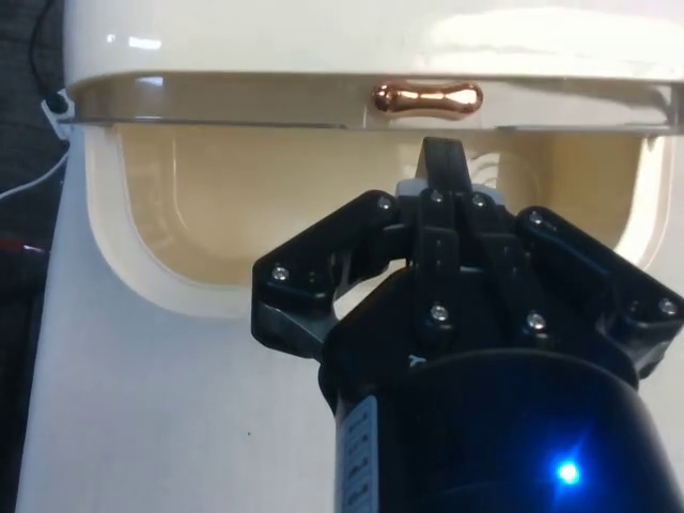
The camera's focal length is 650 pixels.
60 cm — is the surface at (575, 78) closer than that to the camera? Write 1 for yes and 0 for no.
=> 1
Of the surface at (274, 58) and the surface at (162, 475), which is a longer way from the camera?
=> surface at (162, 475)
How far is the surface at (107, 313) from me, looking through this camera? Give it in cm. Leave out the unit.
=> 53.2
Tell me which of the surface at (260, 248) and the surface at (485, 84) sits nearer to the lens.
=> surface at (485, 84)
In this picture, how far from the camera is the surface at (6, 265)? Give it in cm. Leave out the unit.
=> 124.6
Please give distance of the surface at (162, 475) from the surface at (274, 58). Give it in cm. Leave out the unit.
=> 40.9
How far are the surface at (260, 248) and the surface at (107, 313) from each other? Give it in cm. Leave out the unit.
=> 13.6
